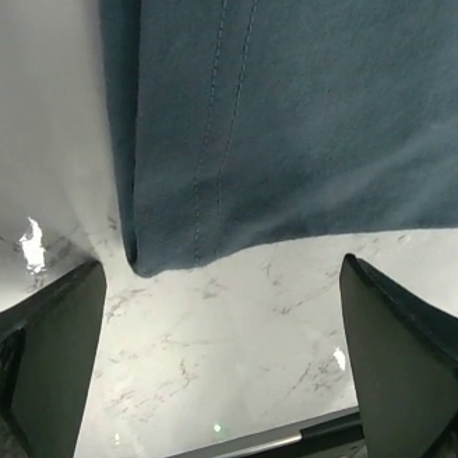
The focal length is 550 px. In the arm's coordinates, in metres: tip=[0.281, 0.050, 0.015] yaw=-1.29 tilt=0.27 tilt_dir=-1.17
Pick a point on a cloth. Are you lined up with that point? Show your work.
Cloth: at (351, 46)
Going straight down, the gripper lands at: (217, 267)
Error right in the picture ~ 0.030 m
Error up in the picture ~ 0.062 m
Picture right, in the arm's axes = (cos(yaw), sin(yaw)) = (cos(-1.29), sin(-1.29)) = (0.277, -0.961)
Picture up, in the arm's axes = (-sin(yaw), cos(yaw)) = (0.961, 0.277)
Move = error right * picture right + error up * picture up = 0.030 * (0.277, -0.961) + 0.062 * (0.961, 0.277) = (0.068, -0.012) m
Goal = tip + move = (0.281, 0.050) + (0.068, -0.012) = (0.349, 0.038) m
Length of the move = sqrt(0.068**2 + (-0.012)**2) = 0.069 m
Lined up (within 0.02 m)? 0.069 >= 0.02, so no
